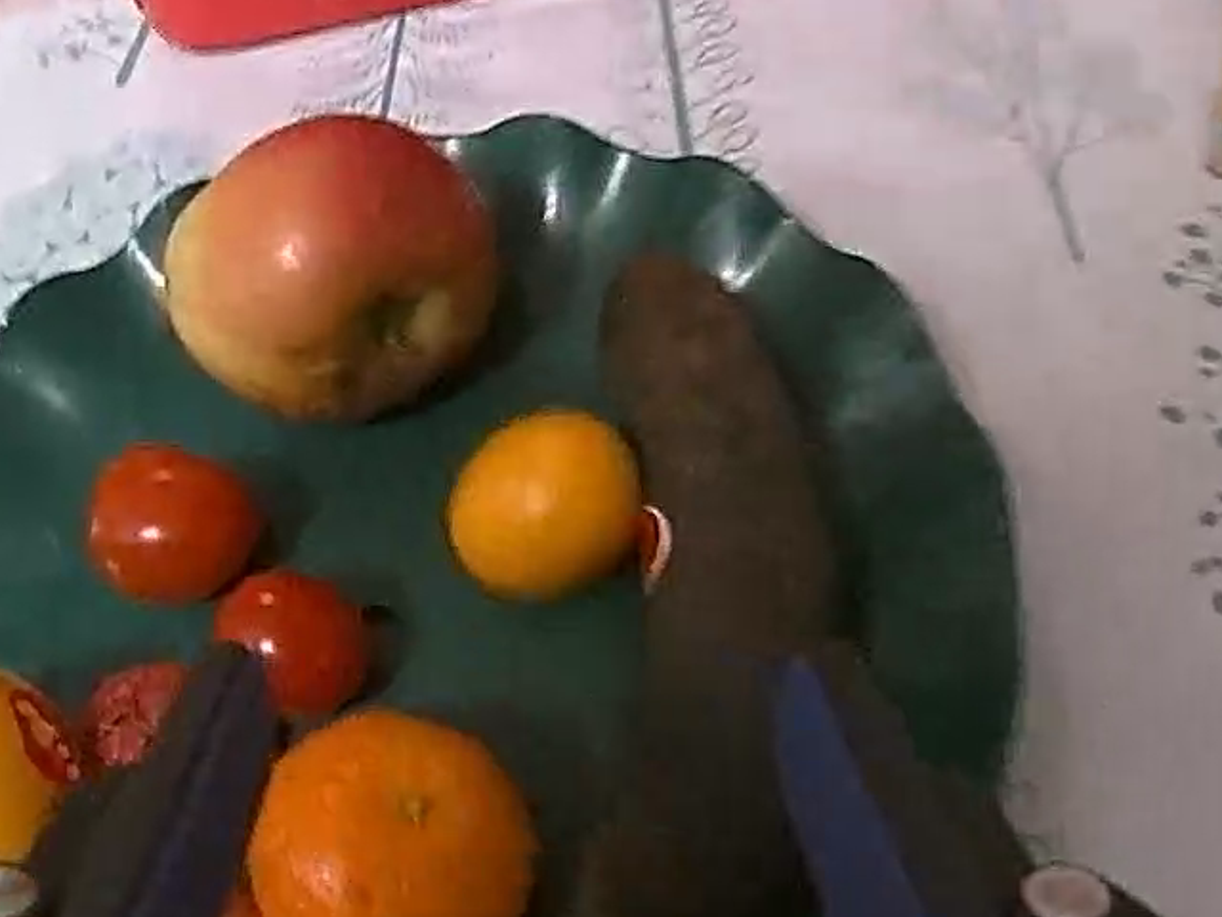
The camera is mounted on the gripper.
Q1. Sweeping your eyes across the image from left to right, which do you reach first, the apple at <331, 262> or the dark banana at <718, 541>? Format: JSON
A1. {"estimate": "the apple"}

Q2. In a mirrored copy of the camera image, which side of the small yellow-orange fruit at <543, 503> would the apple at <331, 262> appear on: right or left? Format: JSON
A2. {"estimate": "right"}

